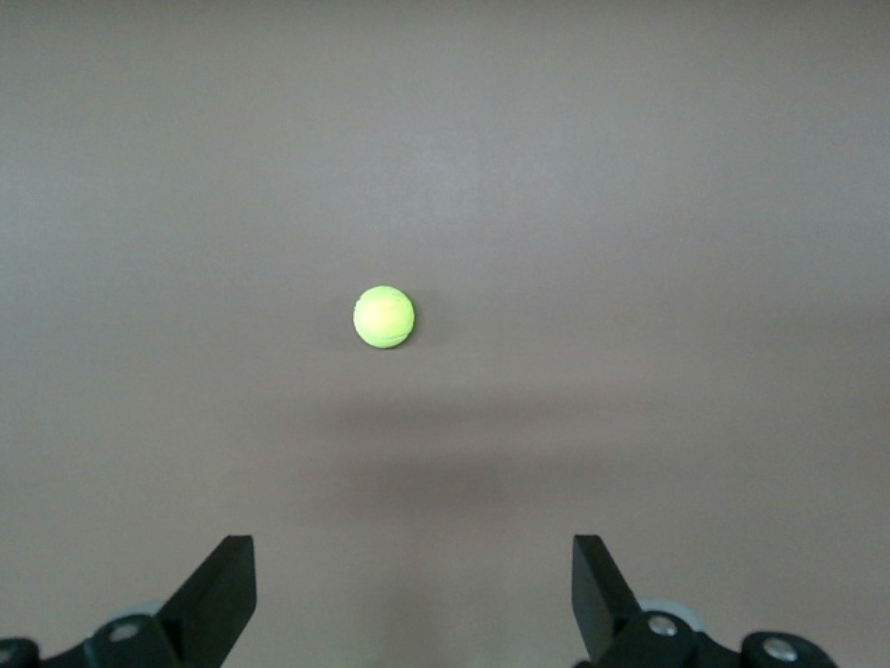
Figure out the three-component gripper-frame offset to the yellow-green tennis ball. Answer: 0.059 m left, 0.055 m up and 0.415 m forward.
